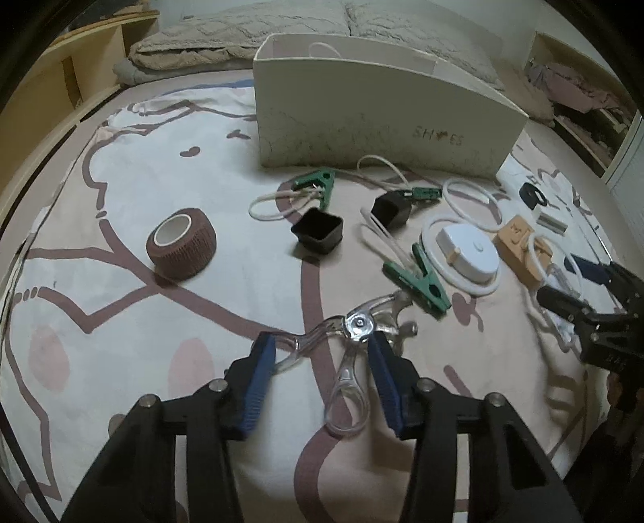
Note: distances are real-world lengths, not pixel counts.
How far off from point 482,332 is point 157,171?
328mm

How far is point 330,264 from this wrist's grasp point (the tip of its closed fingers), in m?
0.05

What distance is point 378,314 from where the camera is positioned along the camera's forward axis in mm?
138

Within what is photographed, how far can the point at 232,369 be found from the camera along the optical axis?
88mm

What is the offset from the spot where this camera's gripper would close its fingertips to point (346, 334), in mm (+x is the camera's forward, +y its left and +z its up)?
(1, -15, 3)

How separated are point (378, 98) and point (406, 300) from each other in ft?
0.56

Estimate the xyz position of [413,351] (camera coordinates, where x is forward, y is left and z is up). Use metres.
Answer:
(0.133, -0.055, -0.044)

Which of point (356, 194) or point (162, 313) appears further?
point (356, 194)

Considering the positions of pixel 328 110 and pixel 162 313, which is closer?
pixel 162 313

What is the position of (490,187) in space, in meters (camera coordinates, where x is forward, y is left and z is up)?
(0.247, -0.220, 0.113)

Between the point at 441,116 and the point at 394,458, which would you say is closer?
the point at 394,458

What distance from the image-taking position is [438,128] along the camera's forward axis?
194 millimetres

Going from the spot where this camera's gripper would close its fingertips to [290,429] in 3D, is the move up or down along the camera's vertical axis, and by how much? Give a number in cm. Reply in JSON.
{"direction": "down", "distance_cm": 4.1}

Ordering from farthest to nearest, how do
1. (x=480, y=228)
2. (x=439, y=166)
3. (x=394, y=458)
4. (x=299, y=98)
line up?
1. (x=439, y=166)
2. (x=480, y=228)
3. (x=299, y=98)
4. (x=394, y=458)

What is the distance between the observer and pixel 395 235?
0.594 ft

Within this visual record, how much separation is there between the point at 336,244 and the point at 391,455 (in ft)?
0.45

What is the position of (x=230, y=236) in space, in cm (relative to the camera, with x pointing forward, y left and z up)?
(16.7, 6.3, 2.8)

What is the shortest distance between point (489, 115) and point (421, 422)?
0.28 meters

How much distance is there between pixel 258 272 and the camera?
0.501ft

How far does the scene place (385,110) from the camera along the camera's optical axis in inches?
7.07

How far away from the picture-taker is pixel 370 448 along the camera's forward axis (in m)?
0.10

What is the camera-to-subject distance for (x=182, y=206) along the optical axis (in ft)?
0.59

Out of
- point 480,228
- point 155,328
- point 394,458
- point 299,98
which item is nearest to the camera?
point 394,458

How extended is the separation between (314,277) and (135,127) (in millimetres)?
353

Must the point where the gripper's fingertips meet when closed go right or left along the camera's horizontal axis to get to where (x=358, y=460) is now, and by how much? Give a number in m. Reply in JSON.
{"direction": "right", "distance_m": 0.019}

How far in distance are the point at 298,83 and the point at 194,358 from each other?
208mm

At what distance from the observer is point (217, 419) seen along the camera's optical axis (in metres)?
0.06
